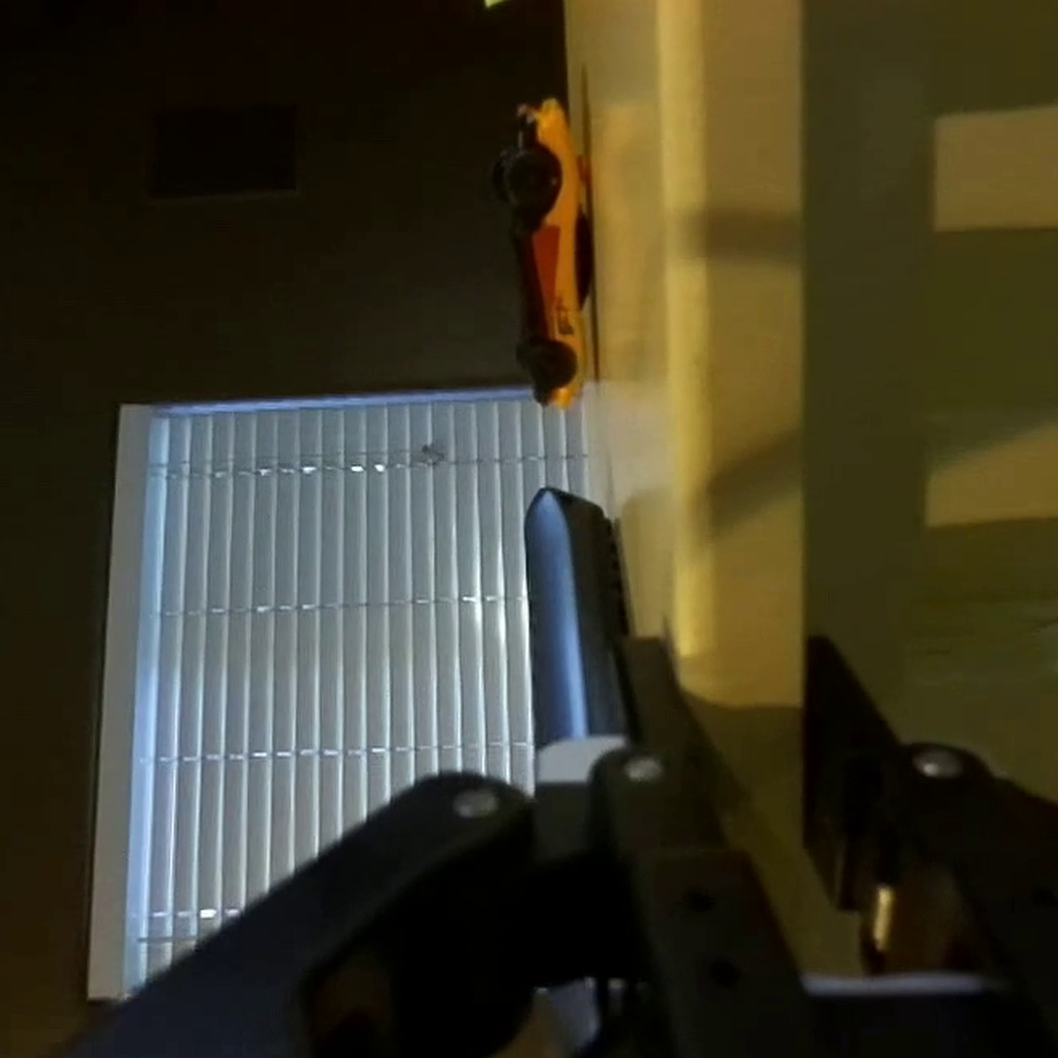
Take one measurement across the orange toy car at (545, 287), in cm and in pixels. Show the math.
True size ≈ 7.1 cm
Opposite edges: (538, 102), (550, 404)
Apparent size = √((550 − 538)² + (404 − 102)²) = 302 px
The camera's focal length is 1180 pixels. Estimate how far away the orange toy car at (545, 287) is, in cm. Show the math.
Depth = focal length × true size / apparent size = 1180 × 7.1 / 302 = 27.7 cm
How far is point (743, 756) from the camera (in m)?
0.154
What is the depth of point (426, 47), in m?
2.528
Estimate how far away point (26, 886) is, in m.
2.079
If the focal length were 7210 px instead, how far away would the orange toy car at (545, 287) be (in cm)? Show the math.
Depth = focal length × true size / apparent size = 7210 × 7.1 / 302 = 169.5 cm
